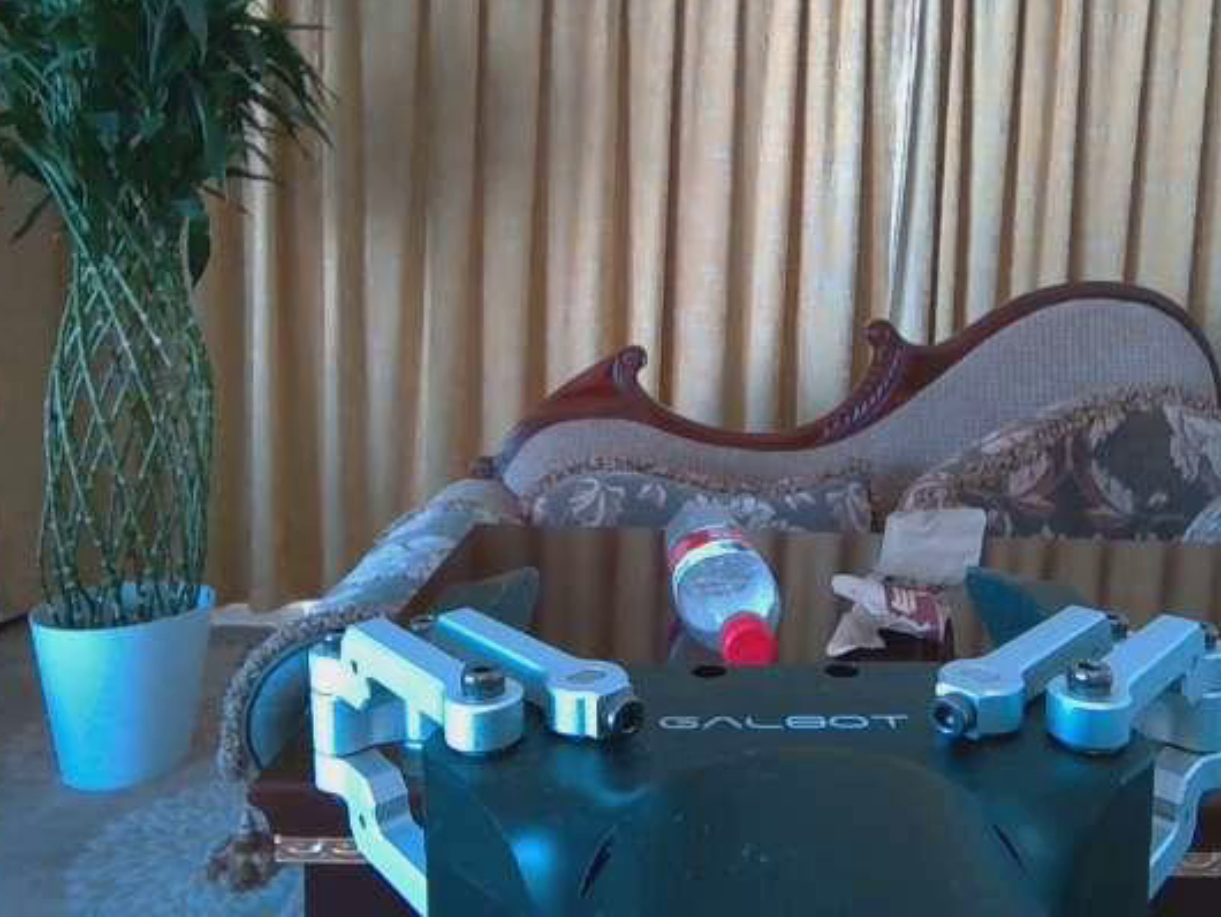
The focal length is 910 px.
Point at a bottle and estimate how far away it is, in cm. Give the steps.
Pixel: (722, 584)
Edges: (674, 591), (769, 575)
Span in pixels = √((769 − 674)² + (591 − 575)²) = 96 px
Actual span ≈ 6.6 cm
Distance from the camera = focal length × actual span / span in pixels = 910 × 6.6 / 96 = 62.6 cm
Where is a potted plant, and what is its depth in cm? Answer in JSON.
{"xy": [139, 77], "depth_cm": 169.1}
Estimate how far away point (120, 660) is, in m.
1.758
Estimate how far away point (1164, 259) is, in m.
2.618
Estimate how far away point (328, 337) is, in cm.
247.3
